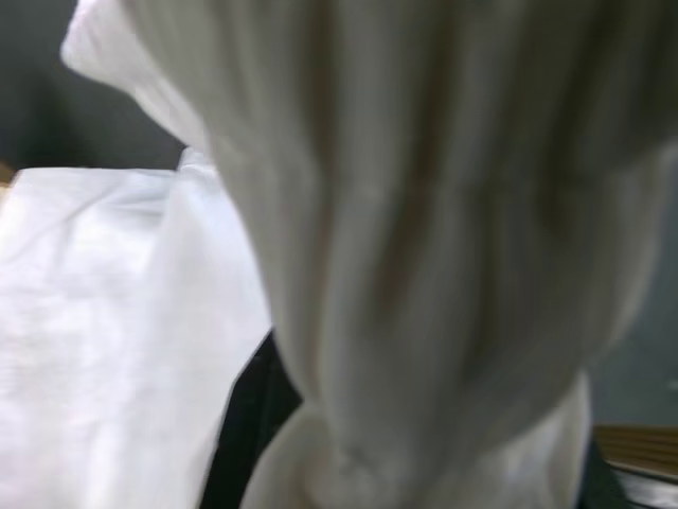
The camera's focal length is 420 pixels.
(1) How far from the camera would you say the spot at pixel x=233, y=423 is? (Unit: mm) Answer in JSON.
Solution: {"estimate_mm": 66}
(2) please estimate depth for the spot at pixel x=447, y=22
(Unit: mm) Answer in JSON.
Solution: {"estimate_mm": 69}
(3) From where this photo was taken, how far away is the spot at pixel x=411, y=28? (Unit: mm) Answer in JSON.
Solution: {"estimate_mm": 70}
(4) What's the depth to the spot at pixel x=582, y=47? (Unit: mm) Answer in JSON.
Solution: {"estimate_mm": 74}
